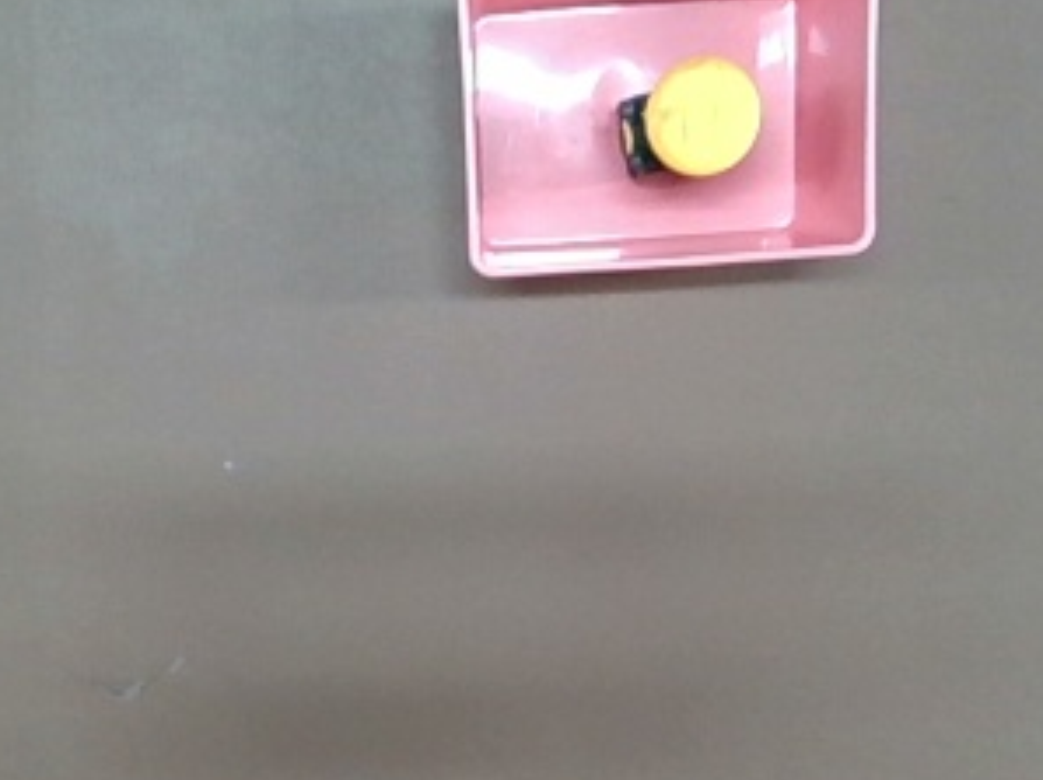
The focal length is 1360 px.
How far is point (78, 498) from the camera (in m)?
0.578
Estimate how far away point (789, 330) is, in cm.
55.6
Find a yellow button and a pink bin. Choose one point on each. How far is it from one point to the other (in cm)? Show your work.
Yellow button: at (698, 117), depth ≈ 45.9 cm
Pink bin: at (568, 29), depth ≈ 52.9 cm
Difference across the image ≈ 6.7 cm
Depth difference = 52.9 − 45.9 = 7.0 cm
Total distance = √(difference across the image² + depth difference²) = √(6.7² + 7.0²) = 9.7 cm
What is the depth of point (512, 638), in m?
0.588
